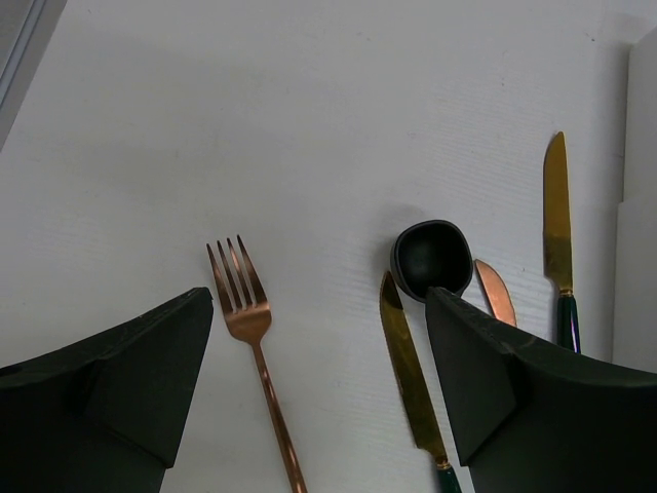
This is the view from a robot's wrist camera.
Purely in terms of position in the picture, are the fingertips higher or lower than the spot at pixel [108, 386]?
The fingertips are higher in the picture.
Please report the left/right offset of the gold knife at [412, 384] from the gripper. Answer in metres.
0.054 metres right.
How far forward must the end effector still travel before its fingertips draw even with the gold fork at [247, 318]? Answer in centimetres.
About 3.7 centimetres, forward only.
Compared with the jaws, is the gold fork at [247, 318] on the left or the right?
Confirmed: left.
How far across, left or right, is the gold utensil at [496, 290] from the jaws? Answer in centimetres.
It's 11.1 centimetres right.
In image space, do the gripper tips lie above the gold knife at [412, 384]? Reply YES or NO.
YES.
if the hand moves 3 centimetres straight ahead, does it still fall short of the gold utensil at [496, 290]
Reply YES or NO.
YES
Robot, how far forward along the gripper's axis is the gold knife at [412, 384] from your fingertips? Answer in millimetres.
Something like 7 millimetres.
